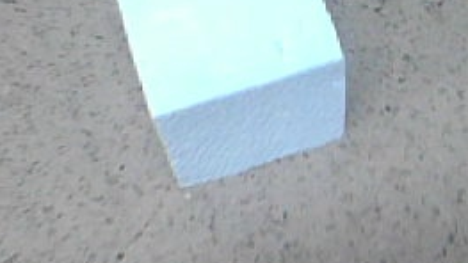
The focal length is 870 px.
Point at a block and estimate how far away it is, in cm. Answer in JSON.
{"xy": [232, 38], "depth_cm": 25.5}
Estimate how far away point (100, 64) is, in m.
0.324
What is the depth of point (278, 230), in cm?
29.5
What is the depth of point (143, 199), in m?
0.304
